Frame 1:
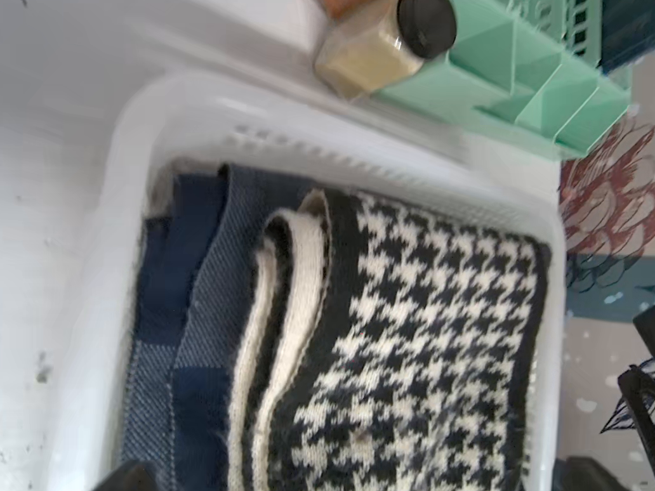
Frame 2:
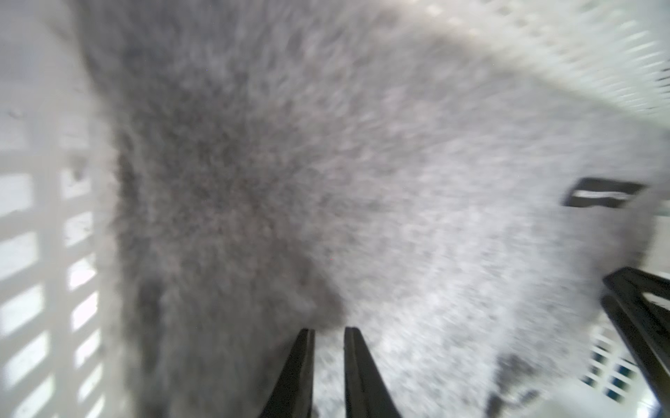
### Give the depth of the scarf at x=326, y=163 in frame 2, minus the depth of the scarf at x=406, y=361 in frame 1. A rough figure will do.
-6 inches

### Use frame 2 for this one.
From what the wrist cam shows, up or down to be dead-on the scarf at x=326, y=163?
up

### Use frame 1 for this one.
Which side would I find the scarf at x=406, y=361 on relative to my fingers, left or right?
right

